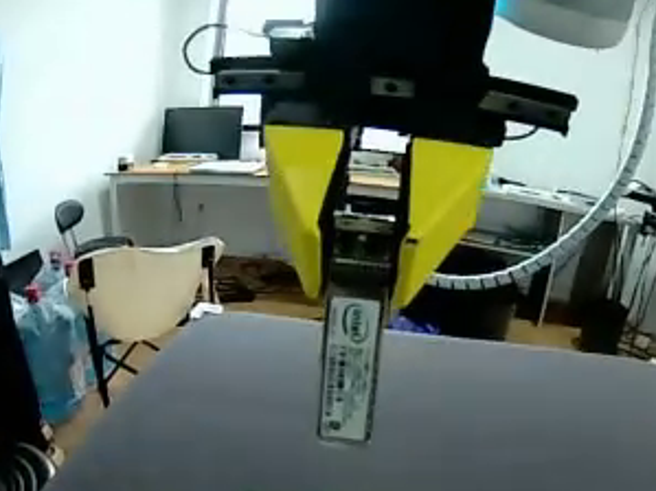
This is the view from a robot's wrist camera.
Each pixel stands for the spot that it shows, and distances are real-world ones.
distance from pixel (626, 82) to pixel (516, 250) is roughly 1.43 meters
Comparing pixel (42, 380) and pixel (547, 154), the smaller distance from the camera belongs to pixel (42, 380).
The photo places pixel (626, 82) at a depth of 2.41 meters.
The photo places pixel (224, 290) at a depth of 2.81 meters.
Measured from the camera, pixel (516, 250) is 2.36 meters away.
As the crow flies, pixel (224, 290) to pixel (42, 380) is 1.46 meters.
